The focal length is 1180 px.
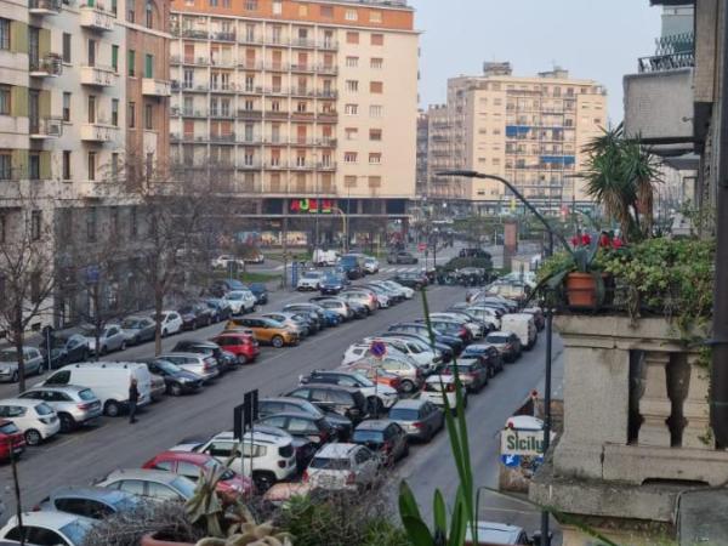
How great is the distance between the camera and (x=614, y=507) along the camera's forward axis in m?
6.18

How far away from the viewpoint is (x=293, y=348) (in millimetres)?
44188

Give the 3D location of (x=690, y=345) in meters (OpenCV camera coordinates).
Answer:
(1.71, 0.38, 6.18)

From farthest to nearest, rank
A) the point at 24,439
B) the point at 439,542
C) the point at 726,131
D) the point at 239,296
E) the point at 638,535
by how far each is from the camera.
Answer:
the point at 239,296
the point at 24,439
the point at 638,535
the point at 726,131
the point at 439,542

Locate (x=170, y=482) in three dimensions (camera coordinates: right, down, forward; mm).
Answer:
(-3213, 3475, 19656)

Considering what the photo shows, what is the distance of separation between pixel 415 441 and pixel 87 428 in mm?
8164

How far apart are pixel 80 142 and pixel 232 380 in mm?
14784

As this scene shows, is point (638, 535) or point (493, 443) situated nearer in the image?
point (638, 535)

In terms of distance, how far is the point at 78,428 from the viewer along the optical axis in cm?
2923

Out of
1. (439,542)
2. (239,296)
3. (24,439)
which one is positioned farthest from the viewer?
(239,296)

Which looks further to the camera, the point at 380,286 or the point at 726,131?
the point at 380,286

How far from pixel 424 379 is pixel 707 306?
3084cm

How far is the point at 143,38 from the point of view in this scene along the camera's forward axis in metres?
52.3

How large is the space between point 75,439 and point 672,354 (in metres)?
23.5

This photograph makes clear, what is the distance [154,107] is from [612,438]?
162 ft

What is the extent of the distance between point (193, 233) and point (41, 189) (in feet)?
18.4

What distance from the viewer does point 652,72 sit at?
1619 centimetres

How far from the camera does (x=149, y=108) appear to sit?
175 feet

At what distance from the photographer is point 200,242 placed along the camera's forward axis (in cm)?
4403

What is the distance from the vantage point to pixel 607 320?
6.29m

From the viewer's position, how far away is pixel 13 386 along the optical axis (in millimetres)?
34500

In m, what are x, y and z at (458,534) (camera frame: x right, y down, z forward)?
(0.27, 0.76, 3.43)

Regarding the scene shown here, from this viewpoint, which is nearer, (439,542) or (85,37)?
(439,542)
